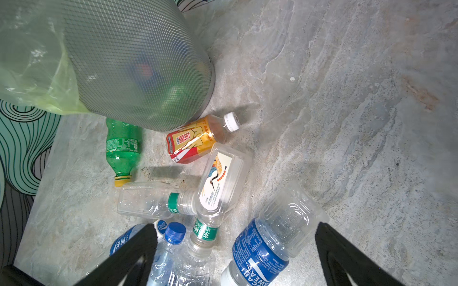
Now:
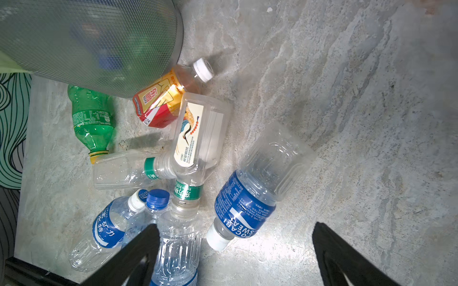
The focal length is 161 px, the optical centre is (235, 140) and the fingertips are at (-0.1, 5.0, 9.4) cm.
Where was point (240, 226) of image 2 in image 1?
[256, 277]
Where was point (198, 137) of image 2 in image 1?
[224, 184]
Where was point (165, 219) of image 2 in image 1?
[182, 256]
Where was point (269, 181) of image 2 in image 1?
[286, 238]
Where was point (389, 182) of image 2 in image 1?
[395, 252]
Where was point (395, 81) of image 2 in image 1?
[400, 160]
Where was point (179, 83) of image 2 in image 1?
[210, 132]
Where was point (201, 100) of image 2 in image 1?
[230, 152]
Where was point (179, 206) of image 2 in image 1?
[196, 244]
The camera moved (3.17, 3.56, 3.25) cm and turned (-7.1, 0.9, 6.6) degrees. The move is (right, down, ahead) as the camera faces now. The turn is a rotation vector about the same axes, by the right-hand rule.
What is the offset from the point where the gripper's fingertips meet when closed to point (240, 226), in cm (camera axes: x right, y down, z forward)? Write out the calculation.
Match in image 1: (256, 277)
Lens distortion: small
With the camera's turn undone = (256, 277) rotated by (7.1, -0.9, -6.6) degrees = (265, 243)
Shift in x = 265 - 240 = 25 px
Pixels from centre = 265 - 235 = 30 px
Depth = (focal length * move right - pixels from centre * move ahead) / shift = (161 * 3.17 - 30 * 3.25) / 25 = (510.37 - 97.5) / 25 = 412.87 / 25 = 16.5 cm
Right of the camera: about 0.5 cm
Down from the camera: about 8.2 cm
From the fingertips = (right, down, depth) - fingertips = (0.5, 8.2, 16.5) - (-0.1, 5.0, 9.4) = (0.6, 3.2, 7.1) cm
Between the fingers? no
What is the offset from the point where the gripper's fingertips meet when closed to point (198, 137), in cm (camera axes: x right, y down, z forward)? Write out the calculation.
Match in image 1: (224, 184)
Lens distortion: small
With the camera's turn undone = (224, 184) rotated by (7.1, -0.9, -6.6) degrees = (226, 164)
Shift in x = 226 - 198 = 28 px
Pixels from centre = 226 - 235 = -9 px
Depth = (focal length * move right - pixels from centre * move ahead) / shift = (161 * 3.17 - (-9) * 3.25) / 28 = (510.37 - (-29.25)) / 28 = 539.62 / 28 = 19.3 cm
Right of the camera = (x - centre x) * depth / focal length = (198 - 235) * 19.3 / 161 = -4.4 cm
Down from the camera = (y - centre y) * depth / focal length = (137 - 140) * 19.3 / 161 = -0.4 cm
From the fingertips = (right, down, depth) - fingertips = (-4.4, -0.4, 19.3) - (-0.1, 5.0, 9.4) = (-4.3, -5.4, 9.9) cm
Between the fingers? no
